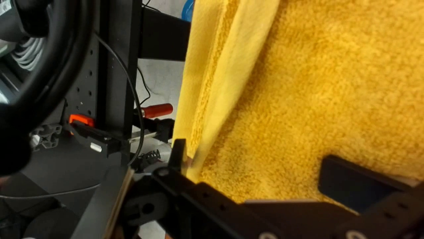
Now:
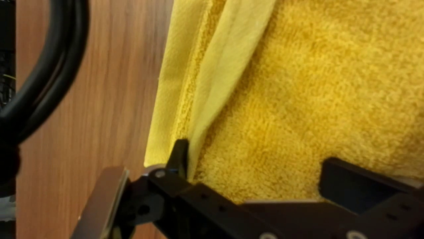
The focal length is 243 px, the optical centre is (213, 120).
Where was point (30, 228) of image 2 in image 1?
out of view
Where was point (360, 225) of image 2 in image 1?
on the gripper
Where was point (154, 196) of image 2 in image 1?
on the gripper
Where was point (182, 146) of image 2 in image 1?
moved
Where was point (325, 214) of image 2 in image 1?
on the gripper
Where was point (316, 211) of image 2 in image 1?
on the gripper
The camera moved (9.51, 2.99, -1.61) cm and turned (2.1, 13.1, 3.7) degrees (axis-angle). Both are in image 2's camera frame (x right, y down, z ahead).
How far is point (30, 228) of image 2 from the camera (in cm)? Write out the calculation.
Same point in image 1: out of view, so can't triangulate
Depth by eye ≈ 21.5 cm
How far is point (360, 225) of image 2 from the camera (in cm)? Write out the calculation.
Same point in image 1: it moves with the camera, so can't triangulate
Depth by eye ≈ 7.2 cm
